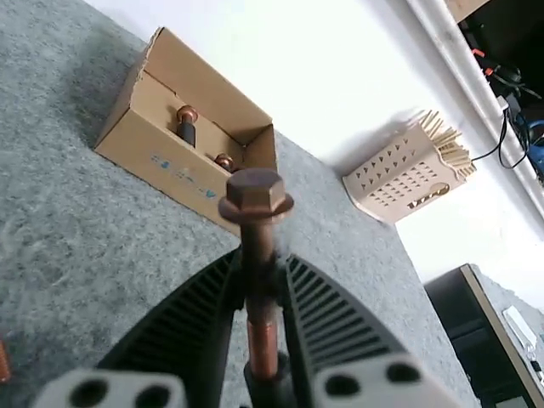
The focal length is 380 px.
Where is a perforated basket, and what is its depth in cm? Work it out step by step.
Location: (406, 176)
Edges: (363, 211), (439, 152)
Apparent size = sqrt((439 - 363)**2 + (211 - 152)**2) = 96 px
Real size ~ 15.4 cm
Distance from the camera = focal length * real size / apparent size = 380 * 15.4 / 96 = 61.0 cm
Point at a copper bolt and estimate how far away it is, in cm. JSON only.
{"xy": [4, 367], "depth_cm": 16.2}
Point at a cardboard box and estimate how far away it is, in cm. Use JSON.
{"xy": [171, 78], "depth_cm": 38.9}
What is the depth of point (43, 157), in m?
0.241
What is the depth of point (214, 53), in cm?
45.3
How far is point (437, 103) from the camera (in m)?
0.601
